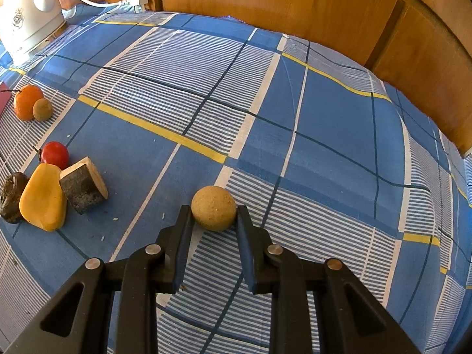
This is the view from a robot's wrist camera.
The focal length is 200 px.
Shove the tan ball at (213, 206) toward the wood chunk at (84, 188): does it go right or left in this picture?
A: left B: right
A
Would shifting the tan ball at (213, 206) a little to the right in the picture bring it closer to the small brown ball at (46, 107) there?
A: no B: yes
A
In a list sorted by increasing x-coordinate, would an object exactly at the image centre come after or before the small brown ball at (46, 107)?
A: after B: before
A
If you scatter-plot the objects' pixel coordinates on matplotlib's default y-up axes without inverting them, which of the wood chunk or the small brown ball at (46, 107) is plotted higher?
A: the small brown ball B: the wood chunk
B
Counting pixel columns from the left edge, does the red fruit at (53, 152) come after the middle column?
A: yes B: no
B
